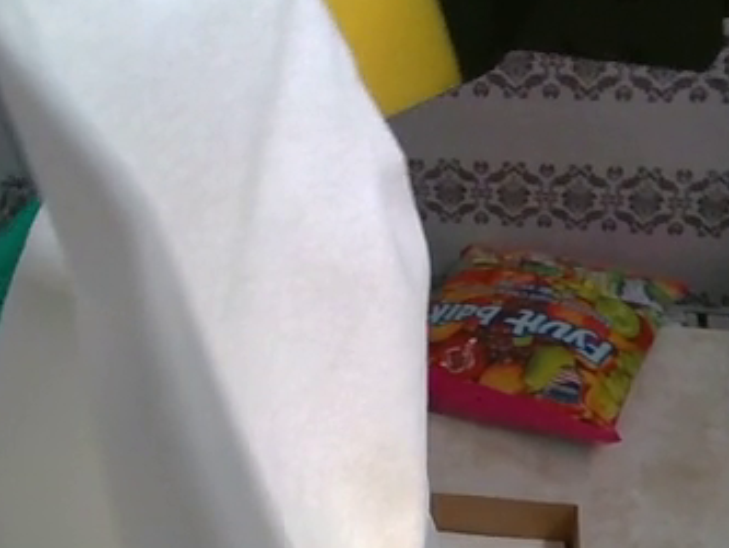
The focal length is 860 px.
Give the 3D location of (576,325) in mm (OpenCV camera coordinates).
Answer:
(169, 41, 682)

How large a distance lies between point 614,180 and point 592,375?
0.213 meters

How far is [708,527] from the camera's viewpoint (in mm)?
587

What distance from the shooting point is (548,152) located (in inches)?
30.51

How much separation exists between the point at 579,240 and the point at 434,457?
28.0 cm

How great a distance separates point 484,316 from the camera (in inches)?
27.73

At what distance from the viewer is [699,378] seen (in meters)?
0.700

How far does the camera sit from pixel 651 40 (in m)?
0.189

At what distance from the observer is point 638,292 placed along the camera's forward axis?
29.29 inches

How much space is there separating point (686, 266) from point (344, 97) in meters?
0.801

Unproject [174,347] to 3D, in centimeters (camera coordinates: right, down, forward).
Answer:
(-1.2, 0.5, 5.3)

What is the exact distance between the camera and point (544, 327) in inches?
26.75

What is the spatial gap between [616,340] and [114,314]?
0.666 meters

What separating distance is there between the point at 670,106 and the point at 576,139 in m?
0.082

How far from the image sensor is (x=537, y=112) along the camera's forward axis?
2.476 feet

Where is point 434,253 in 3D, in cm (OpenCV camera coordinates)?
(7.1, -2.0, 87.1)

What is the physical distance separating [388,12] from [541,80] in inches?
23.10

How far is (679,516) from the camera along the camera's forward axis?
59.6cm
